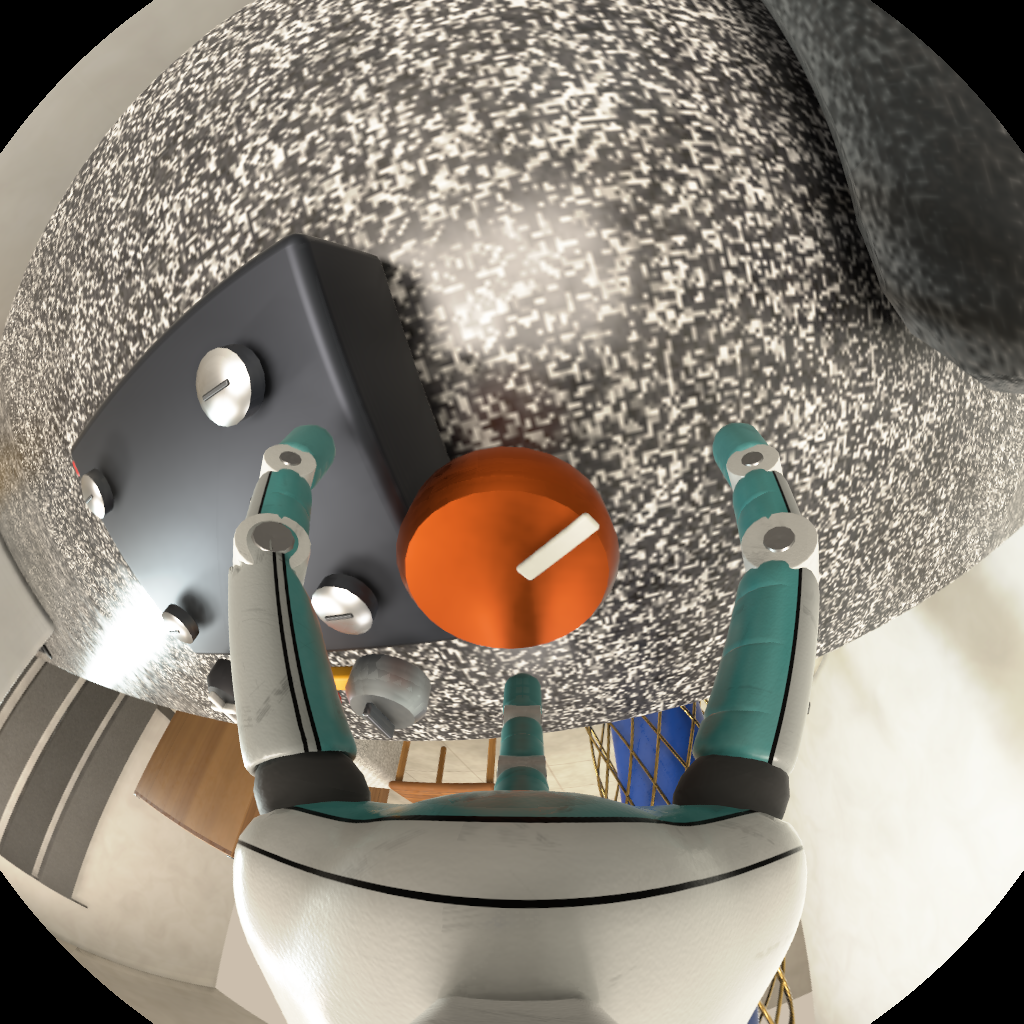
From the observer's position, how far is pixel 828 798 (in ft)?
4.63

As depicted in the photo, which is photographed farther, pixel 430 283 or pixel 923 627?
pixel 923 627

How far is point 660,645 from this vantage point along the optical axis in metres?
0.35

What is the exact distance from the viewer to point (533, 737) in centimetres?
13.2

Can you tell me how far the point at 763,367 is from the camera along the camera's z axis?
21.0 centimetres

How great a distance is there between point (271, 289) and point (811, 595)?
0.19 meters

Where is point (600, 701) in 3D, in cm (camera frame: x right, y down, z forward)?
(10.4, 22.4, 39.8)

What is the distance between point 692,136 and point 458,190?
0.16 m

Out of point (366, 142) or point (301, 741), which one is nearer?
point (301, 741)

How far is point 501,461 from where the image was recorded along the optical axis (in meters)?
0.13

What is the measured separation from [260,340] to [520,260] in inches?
5.91

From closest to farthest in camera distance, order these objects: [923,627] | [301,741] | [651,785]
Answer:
[301,741]
[651,785]
[923,627]

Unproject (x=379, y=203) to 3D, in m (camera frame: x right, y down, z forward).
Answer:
(-0.082, -0.190, 0.167)

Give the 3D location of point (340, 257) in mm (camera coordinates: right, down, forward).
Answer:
(-79, -117, 133)

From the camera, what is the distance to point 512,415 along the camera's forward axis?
238 mm

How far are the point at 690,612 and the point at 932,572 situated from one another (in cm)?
47.1

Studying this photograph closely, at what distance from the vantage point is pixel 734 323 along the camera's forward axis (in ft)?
0.65

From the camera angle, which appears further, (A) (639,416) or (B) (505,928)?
(A) (639,416)

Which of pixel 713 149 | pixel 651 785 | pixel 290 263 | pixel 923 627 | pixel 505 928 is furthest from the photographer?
pixel 923 627

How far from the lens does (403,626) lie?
0.20m

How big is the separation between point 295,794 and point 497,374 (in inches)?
8.97

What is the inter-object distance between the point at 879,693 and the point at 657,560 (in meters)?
2.22

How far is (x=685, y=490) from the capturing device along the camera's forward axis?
26.1 centimetres
